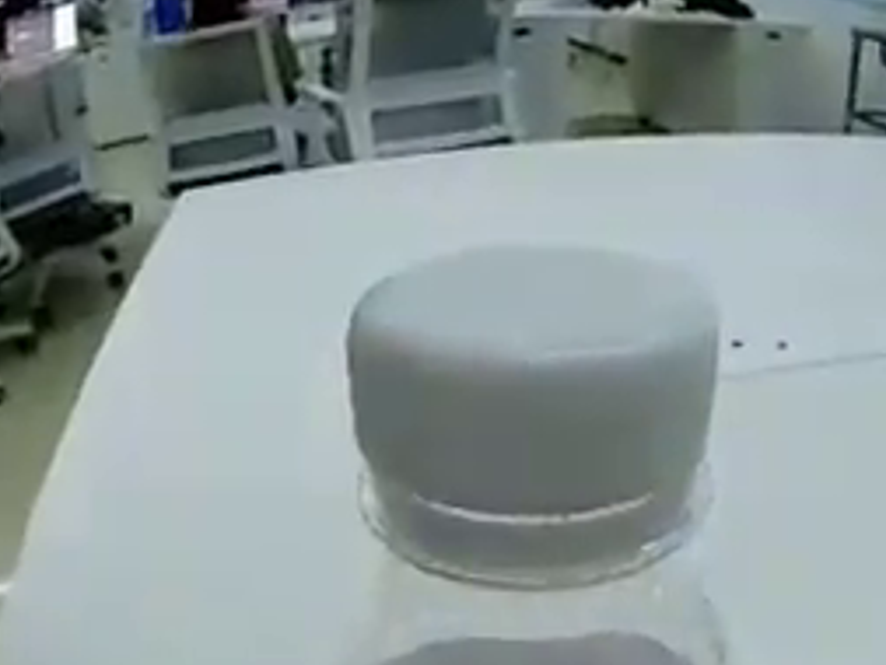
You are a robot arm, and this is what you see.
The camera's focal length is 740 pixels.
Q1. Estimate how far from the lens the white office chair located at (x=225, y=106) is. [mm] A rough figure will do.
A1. 2042mm

